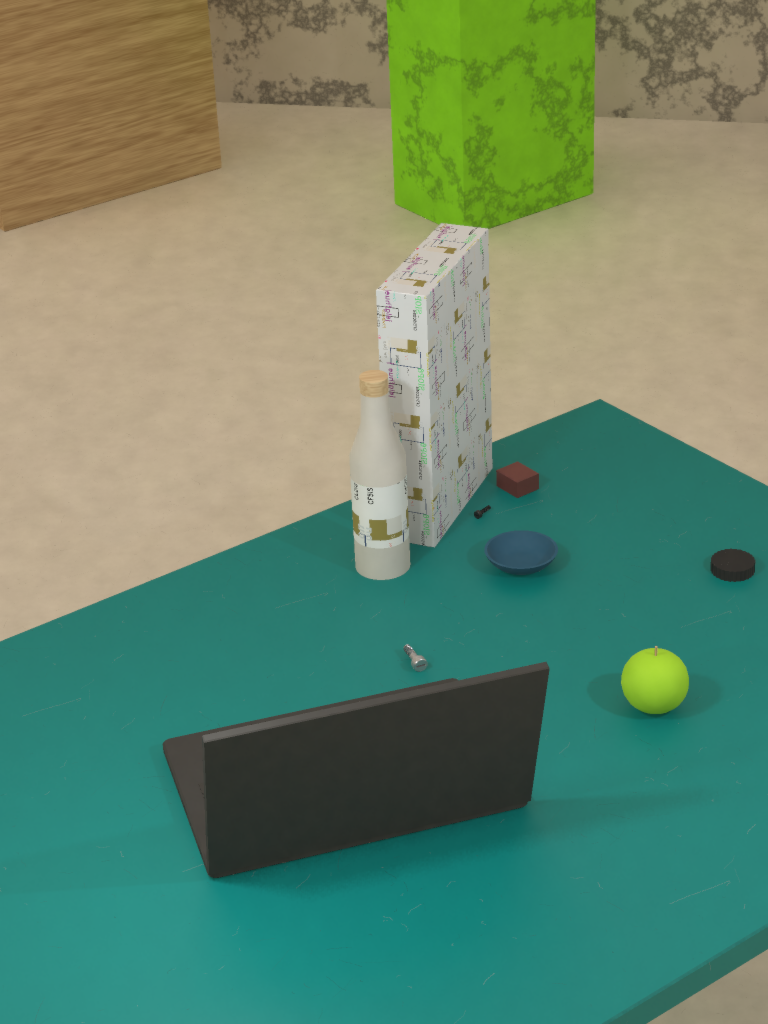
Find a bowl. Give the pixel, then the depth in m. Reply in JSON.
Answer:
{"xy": [521, 551], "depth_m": 2.259}

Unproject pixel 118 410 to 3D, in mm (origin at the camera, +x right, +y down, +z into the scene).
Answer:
(-525, -201, 4075)

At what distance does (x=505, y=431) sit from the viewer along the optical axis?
3.93m

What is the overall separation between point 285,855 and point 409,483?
0.56 m

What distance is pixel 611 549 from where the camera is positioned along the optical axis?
226.3 cm

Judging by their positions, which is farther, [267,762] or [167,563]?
[167,563]

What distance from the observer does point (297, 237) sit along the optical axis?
4.79 meters

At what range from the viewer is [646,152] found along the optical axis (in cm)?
517.1

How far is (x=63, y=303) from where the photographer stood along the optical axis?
452.8 cm

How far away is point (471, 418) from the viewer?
232.7 cm

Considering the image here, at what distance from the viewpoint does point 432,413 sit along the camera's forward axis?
7.226 feet

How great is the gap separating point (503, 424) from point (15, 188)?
1.54m

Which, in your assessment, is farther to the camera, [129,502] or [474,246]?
[129,502]

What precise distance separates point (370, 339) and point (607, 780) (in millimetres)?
2481

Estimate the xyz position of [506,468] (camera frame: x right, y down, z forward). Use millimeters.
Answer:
(142, -50, 2382)

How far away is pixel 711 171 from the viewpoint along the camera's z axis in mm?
5042

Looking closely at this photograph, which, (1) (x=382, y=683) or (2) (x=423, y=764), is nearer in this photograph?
(2) (x=423, y=764)

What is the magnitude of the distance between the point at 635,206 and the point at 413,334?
2.82 metres

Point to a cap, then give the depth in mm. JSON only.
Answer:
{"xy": [732, 565], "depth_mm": 2201}
